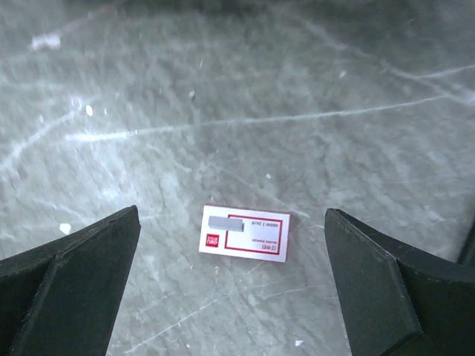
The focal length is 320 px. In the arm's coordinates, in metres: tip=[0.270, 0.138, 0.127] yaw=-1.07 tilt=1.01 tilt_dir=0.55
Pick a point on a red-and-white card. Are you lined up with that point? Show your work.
Red-and-white card: at (243, 233)
Where the gripper would land if it went straight down: (248, 218)
Gap right in the image ≈ -0.004 m
Gap up in the image ≈ -0.011 m
Image right, in the arm's axes = (cos(yaw), sin(yaw)) = (cos(-1.07), sin(-1.07)) = (0.480, -0.877)
Image up, in the arm's axes = (-sin(yaw), cos(yaw)) = (0.877, 0.480)
Move = gap right · image right + gap up · image up = -0.004 · (0.480, -0.877) + (-0.011) · (0.877, 0.480) = (-0.012, -0.002) m
Goal = tip + move = (0.270, 0.138) + (-0.012, -0.002) = (0.258, 0.136) m
Length of the move = √((-0.012)² + (-0.002)²) = 0.012 m
Lined up (within 0.02 m)? 0.012 < 0.02, so yes
